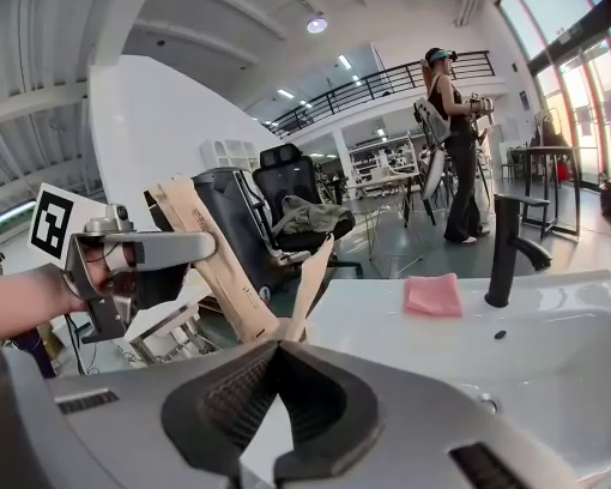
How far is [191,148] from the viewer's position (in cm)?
217.7

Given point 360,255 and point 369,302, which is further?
point 360,255

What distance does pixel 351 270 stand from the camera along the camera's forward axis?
1501 mm

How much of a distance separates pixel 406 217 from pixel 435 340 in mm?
2143

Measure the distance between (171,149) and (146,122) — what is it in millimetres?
509

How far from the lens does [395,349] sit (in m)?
0.239

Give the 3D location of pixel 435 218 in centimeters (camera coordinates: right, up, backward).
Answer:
(168.0, 34.3, -212.2)

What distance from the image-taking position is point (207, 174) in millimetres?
1060

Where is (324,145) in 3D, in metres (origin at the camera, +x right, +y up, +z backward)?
(0.608, 3.000, -5.202)

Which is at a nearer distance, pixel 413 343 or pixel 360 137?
pixel 413 343

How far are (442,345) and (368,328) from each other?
4.80 inches

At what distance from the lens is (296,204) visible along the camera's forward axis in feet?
4.577

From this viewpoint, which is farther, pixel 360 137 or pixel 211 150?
pixel 360 137

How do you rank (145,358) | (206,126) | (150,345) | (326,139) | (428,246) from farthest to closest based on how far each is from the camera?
(326,139)
(206,126)
(428,246)
(150,345)
(145,358)

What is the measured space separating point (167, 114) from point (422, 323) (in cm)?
328.3

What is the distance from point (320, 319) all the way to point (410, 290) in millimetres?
187

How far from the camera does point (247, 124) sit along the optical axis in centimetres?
321.8

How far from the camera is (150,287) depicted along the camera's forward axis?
0.518 ft

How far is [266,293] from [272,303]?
0.099m

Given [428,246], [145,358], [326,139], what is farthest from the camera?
[326,139]

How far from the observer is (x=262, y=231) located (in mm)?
1415

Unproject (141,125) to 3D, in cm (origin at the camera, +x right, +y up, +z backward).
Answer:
(-201.9, 158.2, -153.9)

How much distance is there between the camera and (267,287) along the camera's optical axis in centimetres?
139.5
